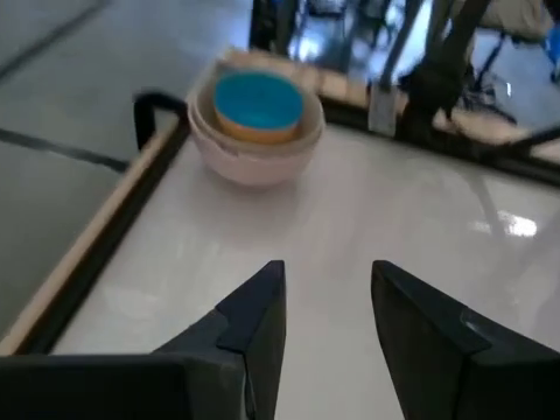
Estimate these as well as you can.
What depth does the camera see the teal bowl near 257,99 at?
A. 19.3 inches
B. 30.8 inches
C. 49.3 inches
A
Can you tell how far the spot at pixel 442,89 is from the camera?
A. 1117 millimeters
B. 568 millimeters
B
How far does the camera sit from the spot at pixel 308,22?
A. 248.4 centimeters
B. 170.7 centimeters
A
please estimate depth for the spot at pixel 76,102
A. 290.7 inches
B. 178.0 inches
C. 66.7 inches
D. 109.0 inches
C
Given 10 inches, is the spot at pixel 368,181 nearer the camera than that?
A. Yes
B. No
B
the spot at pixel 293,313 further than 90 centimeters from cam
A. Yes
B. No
B
